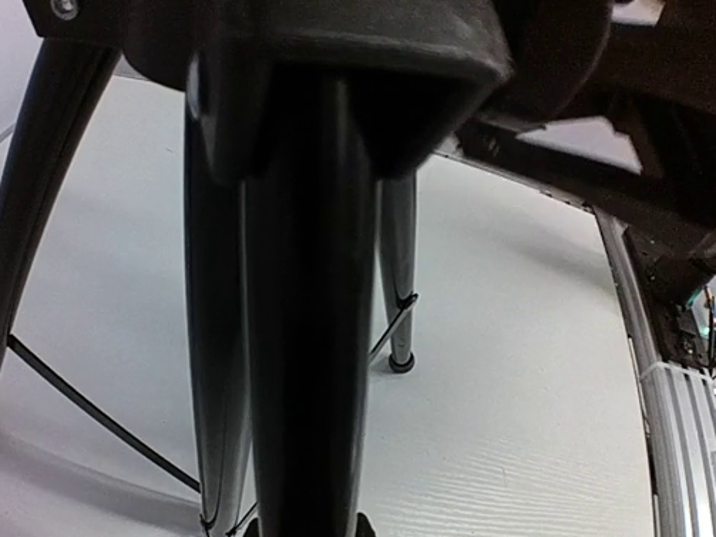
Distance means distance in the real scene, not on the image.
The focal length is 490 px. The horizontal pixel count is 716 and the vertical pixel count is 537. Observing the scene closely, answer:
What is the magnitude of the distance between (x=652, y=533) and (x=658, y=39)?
0.381m

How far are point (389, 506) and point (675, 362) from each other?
1.106ft

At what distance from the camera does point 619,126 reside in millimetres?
136

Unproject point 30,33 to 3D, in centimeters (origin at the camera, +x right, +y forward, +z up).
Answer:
(-38.9, 44.7, 29.5)

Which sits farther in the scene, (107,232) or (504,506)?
(107,232)

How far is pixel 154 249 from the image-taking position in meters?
0.372

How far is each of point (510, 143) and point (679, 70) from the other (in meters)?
0.059

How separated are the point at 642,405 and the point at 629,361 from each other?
50 mm

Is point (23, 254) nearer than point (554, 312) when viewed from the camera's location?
Yes

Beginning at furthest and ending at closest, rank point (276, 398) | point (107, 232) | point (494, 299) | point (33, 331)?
point (494, 299) → point (107, 232) → point (33, 331) → point (276, 398)

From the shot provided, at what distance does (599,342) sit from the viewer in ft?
1.393

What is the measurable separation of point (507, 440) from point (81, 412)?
29.6cm

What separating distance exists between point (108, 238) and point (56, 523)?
236 millimetres

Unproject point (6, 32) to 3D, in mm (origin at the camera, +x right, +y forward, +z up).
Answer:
(-390, 403, 278)

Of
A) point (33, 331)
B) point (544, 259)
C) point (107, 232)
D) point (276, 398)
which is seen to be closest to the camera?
point (276, 398)

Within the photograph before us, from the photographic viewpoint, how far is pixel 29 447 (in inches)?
9.36

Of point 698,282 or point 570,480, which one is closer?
point 570,480

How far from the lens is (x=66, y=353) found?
0.949ft

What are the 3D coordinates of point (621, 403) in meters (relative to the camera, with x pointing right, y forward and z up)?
(0.238, 0.380, -0.117)

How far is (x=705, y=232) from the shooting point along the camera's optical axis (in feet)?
0.372

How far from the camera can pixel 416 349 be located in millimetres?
367

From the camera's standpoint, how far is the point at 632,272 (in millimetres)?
498

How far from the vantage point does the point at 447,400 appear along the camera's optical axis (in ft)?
1.120
